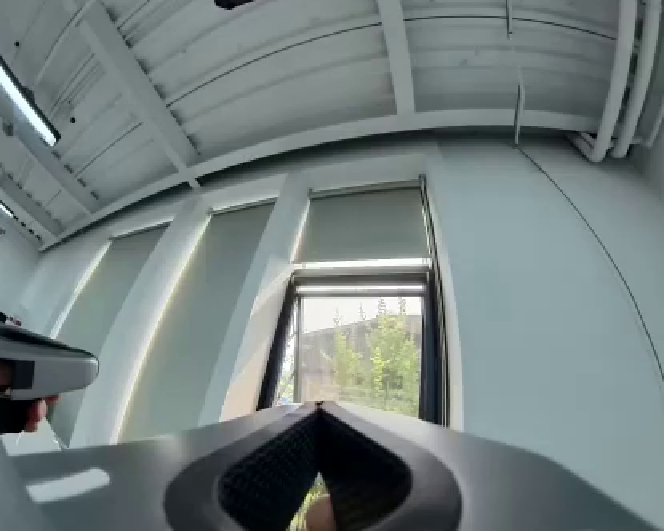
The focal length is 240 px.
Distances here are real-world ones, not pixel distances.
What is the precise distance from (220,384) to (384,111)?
1731mm

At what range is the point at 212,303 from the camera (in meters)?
1.303

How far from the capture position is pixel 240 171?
1791 millimetres

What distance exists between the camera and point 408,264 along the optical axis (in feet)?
3.873

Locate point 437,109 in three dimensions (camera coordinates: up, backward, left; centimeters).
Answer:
(94.1, -128.2, -63.8)

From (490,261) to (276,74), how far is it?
5.292 ft

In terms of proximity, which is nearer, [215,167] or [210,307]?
[210,307]

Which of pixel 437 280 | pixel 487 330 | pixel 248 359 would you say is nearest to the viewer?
pixel 487 330

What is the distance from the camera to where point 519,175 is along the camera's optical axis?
1.052 m

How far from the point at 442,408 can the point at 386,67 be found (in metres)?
1.753

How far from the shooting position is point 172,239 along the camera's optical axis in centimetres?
157.1

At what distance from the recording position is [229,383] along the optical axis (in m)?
0.758

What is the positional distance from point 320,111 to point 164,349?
179.8cm

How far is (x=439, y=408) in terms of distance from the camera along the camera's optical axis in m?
0.767

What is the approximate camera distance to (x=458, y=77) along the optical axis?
45.60 inches

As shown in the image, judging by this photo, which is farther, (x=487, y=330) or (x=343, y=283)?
(x=343, y=283)

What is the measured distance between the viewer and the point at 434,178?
116.5cm

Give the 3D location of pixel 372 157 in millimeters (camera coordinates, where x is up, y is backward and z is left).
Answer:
(657, -1415, -245)

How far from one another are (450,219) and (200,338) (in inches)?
53.55

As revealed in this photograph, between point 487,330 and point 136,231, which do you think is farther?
point 136,231

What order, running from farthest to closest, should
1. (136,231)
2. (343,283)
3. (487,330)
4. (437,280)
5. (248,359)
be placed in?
1. (136,231)
2. (343,283)
3. (437,280)
4. (248,359)
5. (487,330)

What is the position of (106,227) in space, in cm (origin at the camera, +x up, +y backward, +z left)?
(52.0, -232.5, 279.0)

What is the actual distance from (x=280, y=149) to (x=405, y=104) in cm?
83.5
